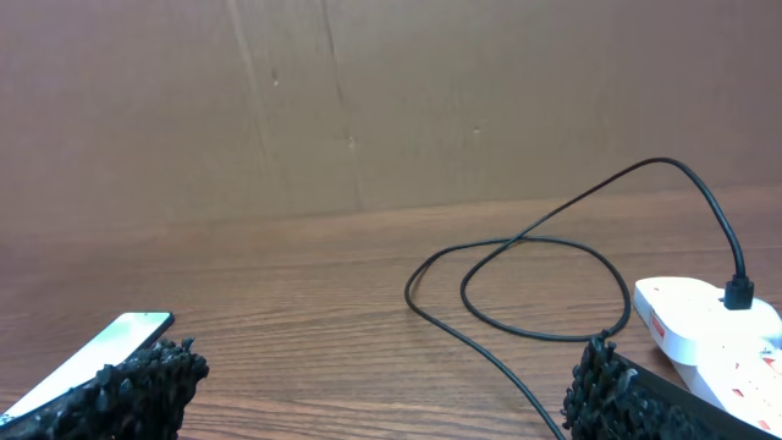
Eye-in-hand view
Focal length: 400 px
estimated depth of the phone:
437 millimeters
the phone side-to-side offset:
280 millimeters left
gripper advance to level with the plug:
156 millimeters
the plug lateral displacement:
242 millimeters right
